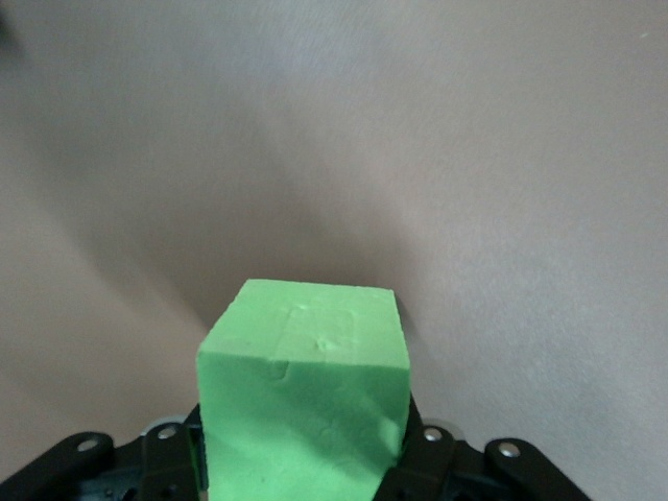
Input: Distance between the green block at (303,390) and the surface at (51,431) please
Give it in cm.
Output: ~18.4 cm
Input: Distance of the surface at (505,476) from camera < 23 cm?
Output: Yes
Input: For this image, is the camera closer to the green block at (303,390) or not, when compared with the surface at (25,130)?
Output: Yes
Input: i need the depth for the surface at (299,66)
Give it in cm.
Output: ~16.0 cm
